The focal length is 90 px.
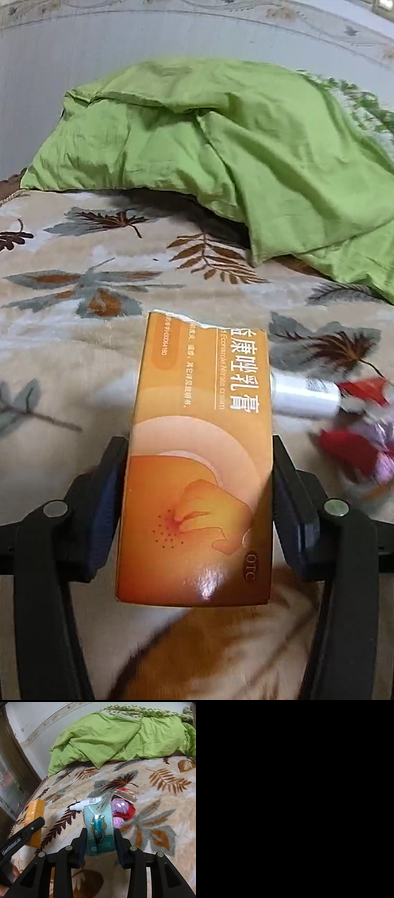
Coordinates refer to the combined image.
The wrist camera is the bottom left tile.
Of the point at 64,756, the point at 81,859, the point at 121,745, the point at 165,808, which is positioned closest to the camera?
the point at 81,859

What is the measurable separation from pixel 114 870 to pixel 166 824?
0.133 metres

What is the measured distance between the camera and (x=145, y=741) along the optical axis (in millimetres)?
341

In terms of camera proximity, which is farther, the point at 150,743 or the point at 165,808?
the point at 150,743

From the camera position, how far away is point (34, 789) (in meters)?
0.871

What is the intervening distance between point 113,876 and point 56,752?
0.688 metres

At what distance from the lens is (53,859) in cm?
6.2

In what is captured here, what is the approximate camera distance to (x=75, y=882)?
11.5 cm

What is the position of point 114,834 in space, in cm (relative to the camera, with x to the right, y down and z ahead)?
(2.0, 4.0, 10.2)

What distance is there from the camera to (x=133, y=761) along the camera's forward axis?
0.377m

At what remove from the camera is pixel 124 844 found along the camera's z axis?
7.8 centimetres

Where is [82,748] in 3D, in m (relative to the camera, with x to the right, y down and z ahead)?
(-0.075, -0.250, 0.395)

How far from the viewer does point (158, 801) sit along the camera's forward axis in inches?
7.35

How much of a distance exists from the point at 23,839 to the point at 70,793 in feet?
0.864

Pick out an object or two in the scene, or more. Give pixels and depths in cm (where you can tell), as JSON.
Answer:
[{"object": "white squeeze bottle", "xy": [85, 803]}, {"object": "rumpled green duvet", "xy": [124, 736], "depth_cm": 34.8}, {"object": "clear-and-red wrapper", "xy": [125, 793]}, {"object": "teal drink pouch", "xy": [100, 827], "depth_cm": 10.6}]

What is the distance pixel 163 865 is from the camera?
44 mm

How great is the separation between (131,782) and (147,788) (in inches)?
2.28

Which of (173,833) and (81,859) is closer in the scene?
(81,859)
